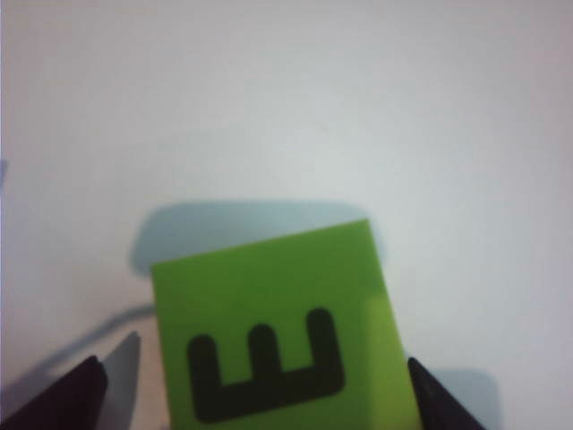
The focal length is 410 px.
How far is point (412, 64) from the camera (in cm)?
16.1
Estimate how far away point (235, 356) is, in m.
0.085
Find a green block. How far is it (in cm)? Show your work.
Position in the image: (279, 333)
Edges: (165, 369), (394, 324)
Apparent span = sqrt((394 - 165)^2 + (369 - 324)^2) = 233 px
Physical span: about 4.9 cm
Depth = focal length * physical span / apparent span = 410 * 4.9 / 233 = 8.6 cm
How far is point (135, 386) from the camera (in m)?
0.128
